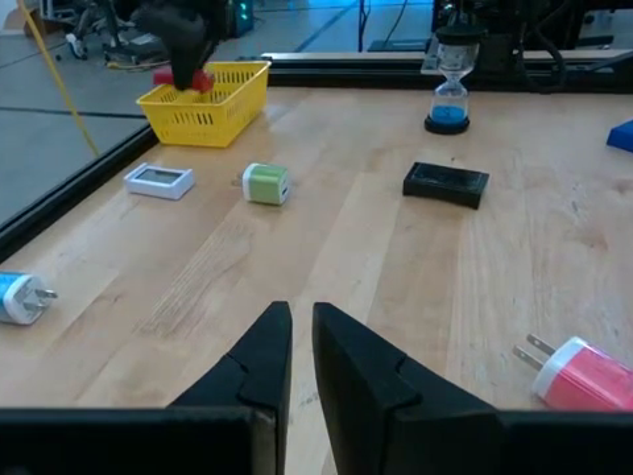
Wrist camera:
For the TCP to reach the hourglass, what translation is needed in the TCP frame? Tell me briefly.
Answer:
To get to the hourglass: 18.6 cm to the right, 2.3 cm up and 36.6 cm forward.
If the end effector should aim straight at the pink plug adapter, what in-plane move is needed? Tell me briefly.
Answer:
Jog 13.4 cm to the right and 6.6 cm down.
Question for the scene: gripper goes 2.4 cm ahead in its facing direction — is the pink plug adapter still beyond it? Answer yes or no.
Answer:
yes
